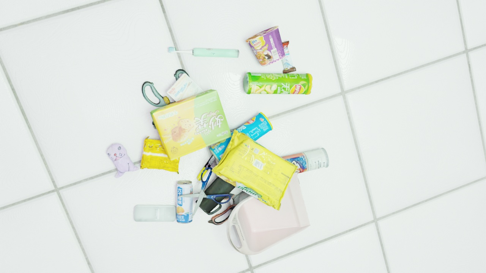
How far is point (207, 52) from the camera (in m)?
1.094
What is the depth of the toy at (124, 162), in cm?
110.3
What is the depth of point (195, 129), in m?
1.037
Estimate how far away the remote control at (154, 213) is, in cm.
115.5
